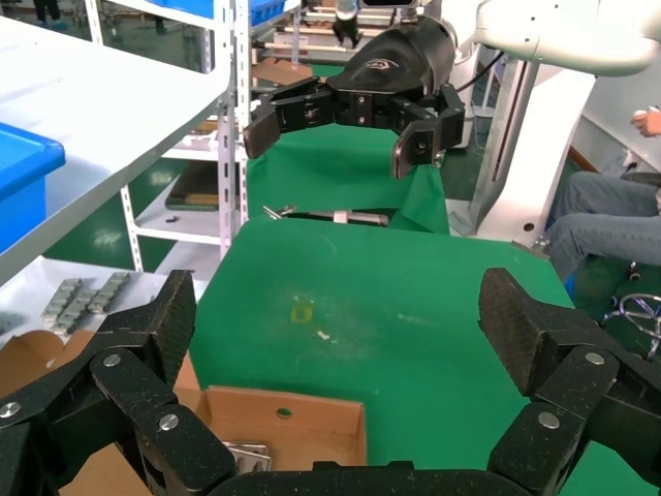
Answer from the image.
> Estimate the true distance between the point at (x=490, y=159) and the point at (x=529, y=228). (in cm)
Between the point at (x=490, y=159) and the point at (x=529, y=228), the distance is 33.7 cm.
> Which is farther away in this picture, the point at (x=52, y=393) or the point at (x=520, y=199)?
In this photo, of the point at (x=52, y=393) and the point at (x=520, y=199), the more distant one is the point at (x=520, y=199).
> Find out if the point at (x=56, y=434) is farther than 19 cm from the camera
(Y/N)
N
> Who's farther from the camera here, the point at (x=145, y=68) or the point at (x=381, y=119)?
As for the point at (x=145, y=68) and the point at (x=381, y=119), the farther away is the point at (x=145, y=68).
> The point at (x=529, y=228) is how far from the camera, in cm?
The camera's distance to the point at (x=529, y=228) comes out to 194.3 cm.
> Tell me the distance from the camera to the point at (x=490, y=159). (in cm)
Relative to the camera, the point at (x=490, y=159) sits at a depth of 196.5 cm.
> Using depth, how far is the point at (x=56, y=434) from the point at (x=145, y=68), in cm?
Taking depth into account, the point at (x=56, y=434) and the point at (x=145, y=68) are 68.9 cm apart.
